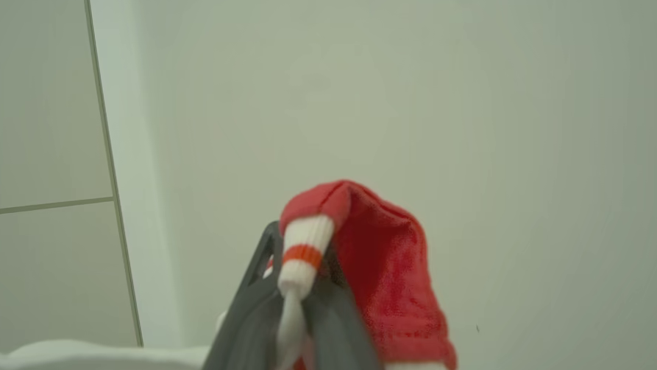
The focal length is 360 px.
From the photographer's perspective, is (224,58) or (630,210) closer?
(630,210)

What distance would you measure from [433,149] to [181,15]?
1.395 ft

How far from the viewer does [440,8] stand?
18.76 inches

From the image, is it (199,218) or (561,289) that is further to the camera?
(199,218)

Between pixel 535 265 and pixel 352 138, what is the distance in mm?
294

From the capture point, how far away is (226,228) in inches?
22.84

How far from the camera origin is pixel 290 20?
525 millimetres

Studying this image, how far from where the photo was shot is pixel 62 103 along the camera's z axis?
1.629 ft

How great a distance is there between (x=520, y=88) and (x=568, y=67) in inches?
2.09

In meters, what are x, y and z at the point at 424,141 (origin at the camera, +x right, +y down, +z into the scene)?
(0.128, -0.058, 0.498)

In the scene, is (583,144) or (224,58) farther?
(224,58)

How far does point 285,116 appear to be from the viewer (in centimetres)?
53.8

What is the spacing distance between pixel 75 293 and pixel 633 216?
0.733 meters

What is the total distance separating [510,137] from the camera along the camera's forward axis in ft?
1.542

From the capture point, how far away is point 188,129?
0.572 m

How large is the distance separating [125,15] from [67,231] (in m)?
0.346

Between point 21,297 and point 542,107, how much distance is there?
0.748 metres

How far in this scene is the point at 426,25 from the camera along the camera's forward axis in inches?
19.09

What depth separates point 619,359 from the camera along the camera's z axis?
0.412 m

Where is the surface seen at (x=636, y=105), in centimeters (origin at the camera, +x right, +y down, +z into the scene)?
(33.3, -8.6, 40.8)

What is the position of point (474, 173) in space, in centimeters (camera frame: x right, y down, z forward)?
(19.1, -1.4, 48.5)
